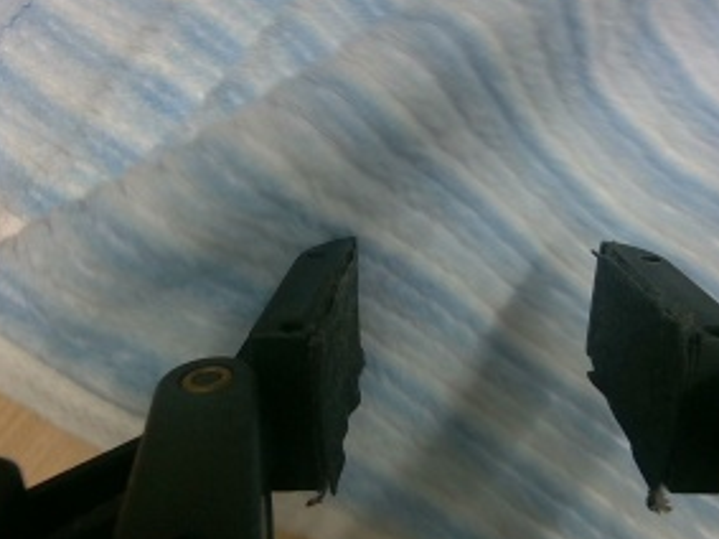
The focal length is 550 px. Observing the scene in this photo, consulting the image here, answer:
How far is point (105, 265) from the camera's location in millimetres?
128

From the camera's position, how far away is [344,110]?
121mm

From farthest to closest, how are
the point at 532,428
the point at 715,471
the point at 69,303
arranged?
the point at 69,303, the point at 532,428, the point at 715,471

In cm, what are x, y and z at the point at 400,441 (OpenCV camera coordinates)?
(0.8, 3.4, 10.9)

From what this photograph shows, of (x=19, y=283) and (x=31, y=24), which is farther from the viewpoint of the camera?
(x=31, y=24)

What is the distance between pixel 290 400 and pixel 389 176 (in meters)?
0.061

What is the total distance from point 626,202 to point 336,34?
0.080m

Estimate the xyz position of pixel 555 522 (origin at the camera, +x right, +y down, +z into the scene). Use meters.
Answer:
(0.044, 0.057, 0.119)

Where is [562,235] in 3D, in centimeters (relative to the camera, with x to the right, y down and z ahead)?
(4.4, -0.7, 11.5)

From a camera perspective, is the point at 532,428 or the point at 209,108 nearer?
the point at 532,428

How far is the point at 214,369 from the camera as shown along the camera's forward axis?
7.5 cm

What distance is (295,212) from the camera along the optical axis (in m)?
0.123

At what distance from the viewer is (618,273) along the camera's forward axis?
0.285ft

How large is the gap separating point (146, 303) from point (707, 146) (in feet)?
0.423

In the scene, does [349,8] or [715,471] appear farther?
[349,8]

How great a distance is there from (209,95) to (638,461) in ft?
0.401

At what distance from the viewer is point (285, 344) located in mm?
75

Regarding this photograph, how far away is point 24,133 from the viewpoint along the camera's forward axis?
15.7cm

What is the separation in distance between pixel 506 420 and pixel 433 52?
8.1cm

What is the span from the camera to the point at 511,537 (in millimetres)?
120

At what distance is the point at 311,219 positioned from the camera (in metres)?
0.123

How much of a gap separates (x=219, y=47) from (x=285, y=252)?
0.059 metres

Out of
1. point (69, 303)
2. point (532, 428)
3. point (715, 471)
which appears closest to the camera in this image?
point (715, 471)
